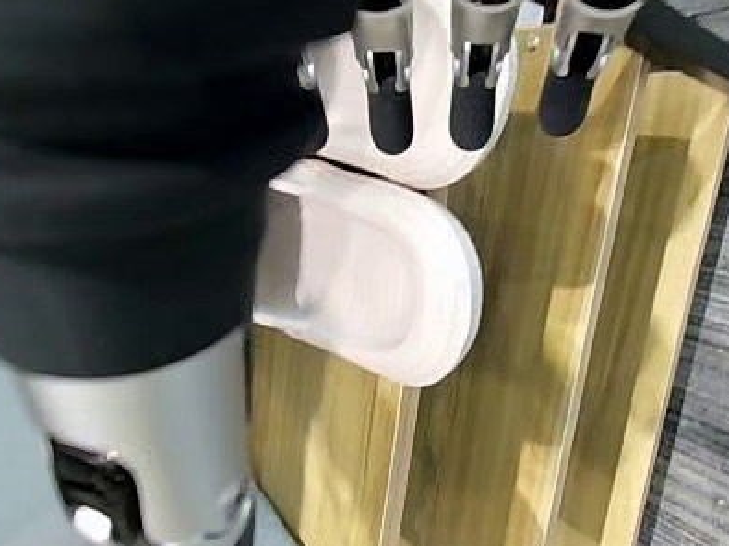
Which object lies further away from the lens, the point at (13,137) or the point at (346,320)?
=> the point at (346,320)
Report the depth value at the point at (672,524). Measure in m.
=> around 0.624 meters
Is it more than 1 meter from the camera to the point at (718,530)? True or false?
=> false
